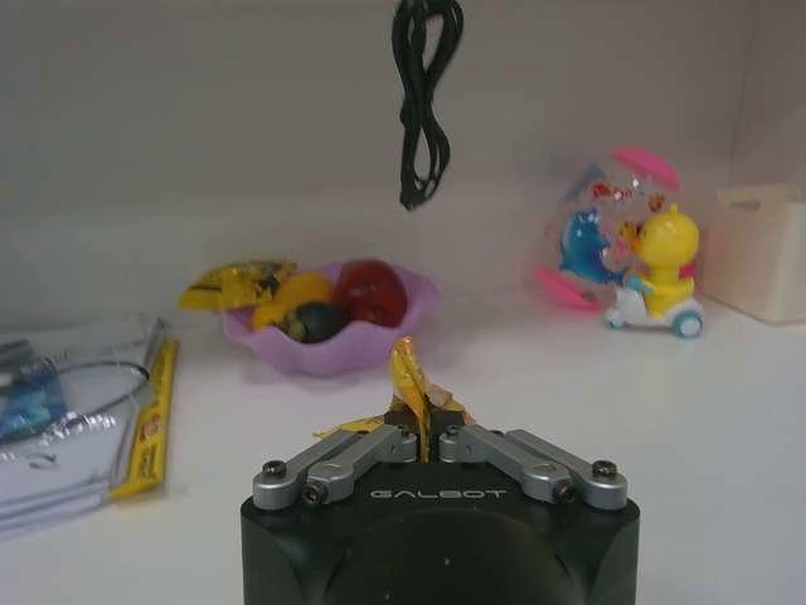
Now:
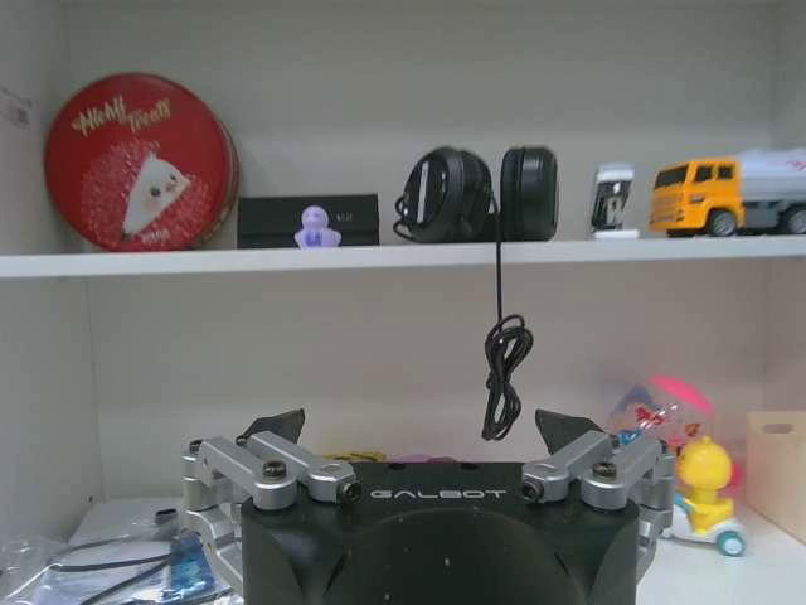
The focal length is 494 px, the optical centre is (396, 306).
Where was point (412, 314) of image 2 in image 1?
[315, 80]
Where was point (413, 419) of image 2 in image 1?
[328, 220]
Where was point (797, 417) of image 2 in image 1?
[769, 192]
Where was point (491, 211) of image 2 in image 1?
out of view
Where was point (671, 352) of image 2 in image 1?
[634, 127]
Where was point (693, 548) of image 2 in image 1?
[647, 335]
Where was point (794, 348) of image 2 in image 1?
[775, 112]
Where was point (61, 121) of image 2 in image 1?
out of view
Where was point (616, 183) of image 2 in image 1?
out of view
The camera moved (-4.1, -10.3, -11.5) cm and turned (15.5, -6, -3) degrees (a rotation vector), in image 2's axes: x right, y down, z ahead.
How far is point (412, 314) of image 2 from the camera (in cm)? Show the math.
Match in image 1: (315, 80)
Lens distortion: small
Without the rotation = (315, 80) rotated by (-15.5, 6, 3) degrees = (380, 226)
Disparity in y = 226 − 314 = -88 px
Pixels from centre = 226 − 306 = -80 px
Depth = (focal length × move down − pixels from centre × move ahead) / disparity = (494 × (-10.3) − (-80) × (-11.5)) / (-88) = (-5088.2 − 920) / (-88) = -6008.2 / (-88) = 68.3 cm
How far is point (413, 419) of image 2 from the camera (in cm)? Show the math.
Match in image 1: (328, 220)
Lens distortion: small
Without the rotation = (328, 220) rotated by (-15.5, 6, 3) degrees = (382, 353)
Disparity in y = 353 − 419 = -66 px
Pixels from centre = 353 − 306 = 47 px
Depth = (focal length × move down − pixels from centre × move ahead) / disparity = (494 × (-10.3) − 47 × (-11.5)) / (-66) = (-5088.2 − (-540.5)) / (-66) = -4547.7 / (-66) = 68.9 cm
